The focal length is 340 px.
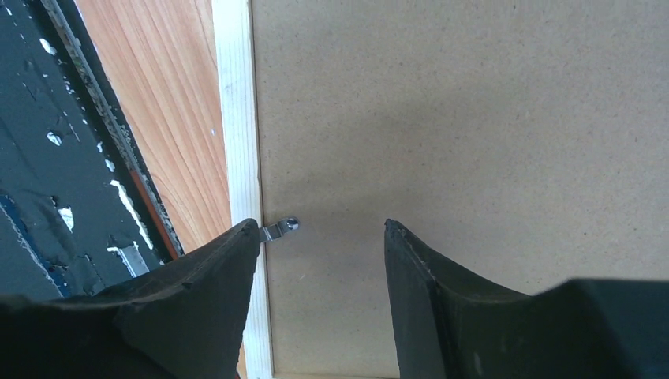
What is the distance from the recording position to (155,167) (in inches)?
6.80

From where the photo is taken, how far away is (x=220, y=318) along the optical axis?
0.10 metres

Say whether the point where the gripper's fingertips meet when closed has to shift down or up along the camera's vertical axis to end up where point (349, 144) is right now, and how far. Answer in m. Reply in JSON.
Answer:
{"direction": "up", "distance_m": 0.038}

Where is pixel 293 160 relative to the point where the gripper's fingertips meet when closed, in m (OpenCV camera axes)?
(-0.012, -0.031, 0.012)

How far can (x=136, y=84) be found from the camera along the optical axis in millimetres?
159

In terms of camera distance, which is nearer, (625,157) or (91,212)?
(625,157)

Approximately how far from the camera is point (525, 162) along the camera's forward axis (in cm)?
15.7

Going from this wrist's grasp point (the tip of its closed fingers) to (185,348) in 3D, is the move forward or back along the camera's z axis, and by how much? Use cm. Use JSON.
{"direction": "back", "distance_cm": 7.3}

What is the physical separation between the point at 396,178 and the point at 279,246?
0.07 m

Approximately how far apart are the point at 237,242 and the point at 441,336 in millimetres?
76

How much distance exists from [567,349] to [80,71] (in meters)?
0.20

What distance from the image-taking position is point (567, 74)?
0.469ft

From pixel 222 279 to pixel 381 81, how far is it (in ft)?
0.34

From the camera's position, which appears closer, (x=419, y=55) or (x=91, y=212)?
(x=419, y=55)

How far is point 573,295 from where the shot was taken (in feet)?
0.11

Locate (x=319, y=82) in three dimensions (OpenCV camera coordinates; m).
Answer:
(-0.005, -0.046, 0.149)

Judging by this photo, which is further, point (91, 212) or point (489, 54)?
point (91, 212)

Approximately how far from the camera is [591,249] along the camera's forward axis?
0.566 ft

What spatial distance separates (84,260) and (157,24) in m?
0.14

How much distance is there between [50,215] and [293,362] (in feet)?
0.52

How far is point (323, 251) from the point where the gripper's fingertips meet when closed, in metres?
0.03

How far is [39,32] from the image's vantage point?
5.98 inches

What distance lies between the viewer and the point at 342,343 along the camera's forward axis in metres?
0.20

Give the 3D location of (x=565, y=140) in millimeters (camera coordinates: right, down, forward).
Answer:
(107, -21, 153)

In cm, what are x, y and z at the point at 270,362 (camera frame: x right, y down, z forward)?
(-3.6, 10.4, 20.1)
